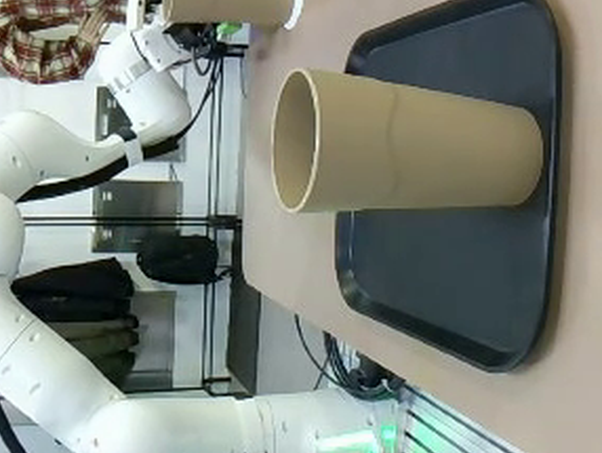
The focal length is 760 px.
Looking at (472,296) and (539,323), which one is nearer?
(539,323)

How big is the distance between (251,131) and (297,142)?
65.5cm

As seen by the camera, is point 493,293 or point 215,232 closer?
point 493,293

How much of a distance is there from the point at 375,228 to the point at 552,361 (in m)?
0.281

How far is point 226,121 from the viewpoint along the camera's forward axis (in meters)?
4.238

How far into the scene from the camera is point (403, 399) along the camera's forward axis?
36.91 inches

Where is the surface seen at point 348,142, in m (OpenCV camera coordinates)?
(0.026, -0.046, 0.415)

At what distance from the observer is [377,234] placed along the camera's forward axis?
714 millimetres

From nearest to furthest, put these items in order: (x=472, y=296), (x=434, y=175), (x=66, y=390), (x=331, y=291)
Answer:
(x=434, y=175)
(x=472, y=296)
(x=331, y=291)
(x=66, y=390)

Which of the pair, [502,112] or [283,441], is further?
[283,441]

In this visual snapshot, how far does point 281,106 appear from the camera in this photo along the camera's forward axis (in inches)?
18.96

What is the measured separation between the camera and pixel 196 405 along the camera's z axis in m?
0.943

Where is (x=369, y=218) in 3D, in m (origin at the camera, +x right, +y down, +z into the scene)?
(0.065, -0.008, 0.726)

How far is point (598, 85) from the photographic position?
424 millimetres

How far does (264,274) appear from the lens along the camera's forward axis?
1057mm

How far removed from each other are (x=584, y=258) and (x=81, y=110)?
13.276ft

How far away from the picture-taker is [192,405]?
0.940 metres

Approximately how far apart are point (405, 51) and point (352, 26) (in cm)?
13.3

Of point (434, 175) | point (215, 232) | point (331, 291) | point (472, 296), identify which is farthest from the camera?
point (215, 232)

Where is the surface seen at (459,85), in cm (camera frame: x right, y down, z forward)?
(12.2, -10.9, 57.2)

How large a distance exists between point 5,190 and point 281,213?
0.400 m

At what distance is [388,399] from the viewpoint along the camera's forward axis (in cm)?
96.0

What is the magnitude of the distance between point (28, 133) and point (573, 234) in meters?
0.861
